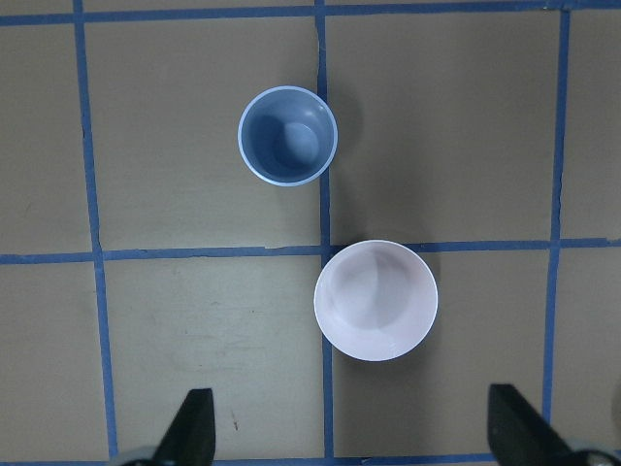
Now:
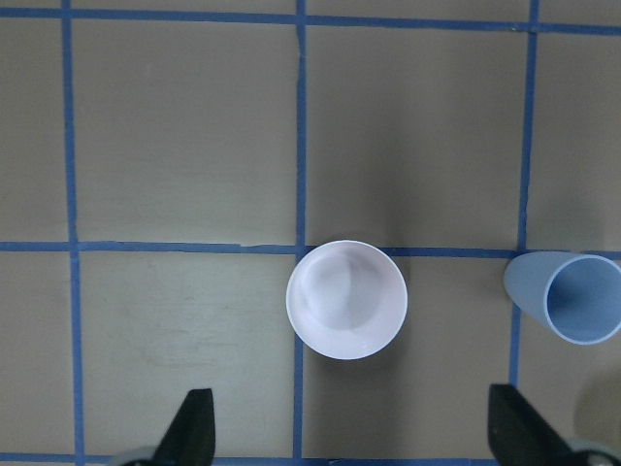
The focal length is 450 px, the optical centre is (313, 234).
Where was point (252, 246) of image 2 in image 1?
[276, 248]
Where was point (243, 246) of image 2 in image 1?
[267, 248]
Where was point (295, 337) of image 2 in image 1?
[323, 338]
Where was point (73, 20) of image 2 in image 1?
[86, 25]
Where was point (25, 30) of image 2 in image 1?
[37, 38]
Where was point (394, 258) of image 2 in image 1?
[422, 255]
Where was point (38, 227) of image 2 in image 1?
[61, 238]
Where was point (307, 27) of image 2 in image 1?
[326, 18]
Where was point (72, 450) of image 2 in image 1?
[106, 457]
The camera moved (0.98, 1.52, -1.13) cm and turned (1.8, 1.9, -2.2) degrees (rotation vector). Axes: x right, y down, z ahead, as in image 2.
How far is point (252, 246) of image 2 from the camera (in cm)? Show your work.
In image 1: (276, 248)
Lens distortion: small
Without the rotation = (276, 248) rotated by (-1.8, -1.9, 2.2) degrees = (260, 261)
Shift in y = 261 - 246 = 15 px
Pixels from centre = 261 - 234 = 27 px
Depth = (focal length * move down - pixels from centre * move ahead) / shift = (450 * 1.52 - 27 * (-1.13)) / 15 = (684 - (-30.51)) / 15 = 714.51 / 15 = 47.6 cm
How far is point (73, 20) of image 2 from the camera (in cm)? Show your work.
In image 1: (86, 25)
Lens distortion: small
Without the rotation = (86, 25) rotated by (-1.8, -1.9, 2.2) degrees = (78, 30)
Shift in y = 30 - 20 = 10 px
Pixels from centre = 30 - 234 = -204 px
Depth = (focal length * move down - pixels from centre * move ahead) / shift = (450 * 1.52 - (-204) * (-1.13)) / 10 = (684 - 230.52) / 10 = 453.48 / 10 = 45.3 cm
